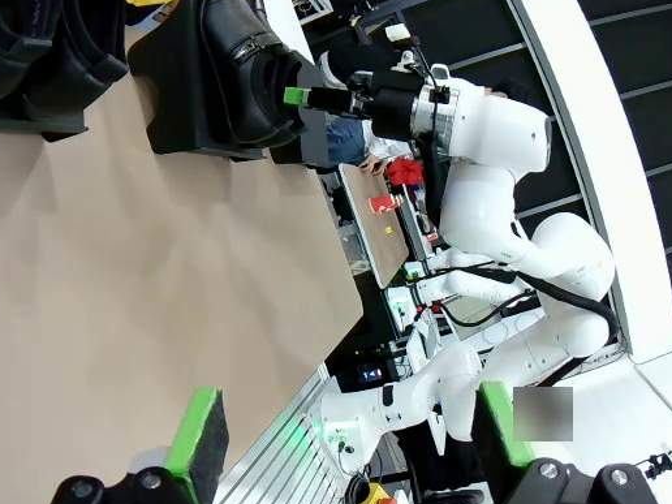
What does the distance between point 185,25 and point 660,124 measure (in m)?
4.655

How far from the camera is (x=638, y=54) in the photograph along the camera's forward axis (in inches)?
142.08

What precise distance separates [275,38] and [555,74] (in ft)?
13.736

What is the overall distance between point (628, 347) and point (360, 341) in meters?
3.431

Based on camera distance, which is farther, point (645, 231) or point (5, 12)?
point (645, 231)

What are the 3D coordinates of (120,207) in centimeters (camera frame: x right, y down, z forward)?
(-23.1, -4.9, 47.0)

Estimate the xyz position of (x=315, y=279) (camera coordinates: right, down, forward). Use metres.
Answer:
(-0.042, 0.057, 0.980)

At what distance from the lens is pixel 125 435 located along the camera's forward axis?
0.372 m

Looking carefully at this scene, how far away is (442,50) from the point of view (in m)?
4.347

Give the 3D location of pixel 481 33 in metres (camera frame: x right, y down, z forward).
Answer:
(1.414, -2.175, 4.185)

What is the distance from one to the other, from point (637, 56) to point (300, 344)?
14.970 ft

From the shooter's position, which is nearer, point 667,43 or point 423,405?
point 423,405

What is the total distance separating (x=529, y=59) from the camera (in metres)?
4.081

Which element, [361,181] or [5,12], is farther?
[361,181]

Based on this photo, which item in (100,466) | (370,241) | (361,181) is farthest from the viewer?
(361,181)

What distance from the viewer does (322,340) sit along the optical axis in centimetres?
90.1

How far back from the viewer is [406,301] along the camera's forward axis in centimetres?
225.3

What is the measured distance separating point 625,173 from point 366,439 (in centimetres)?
403.8

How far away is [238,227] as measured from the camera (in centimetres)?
72.3

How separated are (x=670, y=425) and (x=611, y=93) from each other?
9.813 feet

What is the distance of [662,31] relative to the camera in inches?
136.79

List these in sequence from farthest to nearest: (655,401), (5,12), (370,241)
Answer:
1. (655,401)
2. (370,241)
3. (5,12)

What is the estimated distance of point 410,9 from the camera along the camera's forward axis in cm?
435.2
